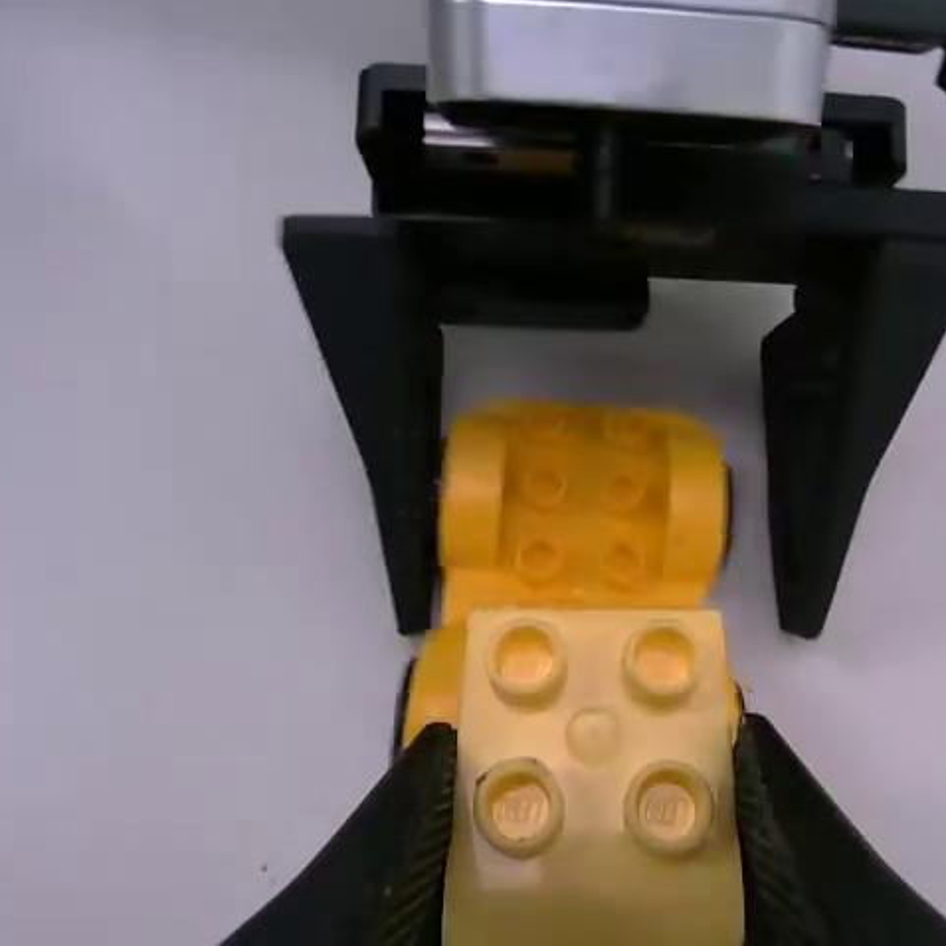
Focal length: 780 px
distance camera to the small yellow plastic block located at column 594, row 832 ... 8.3 cm.
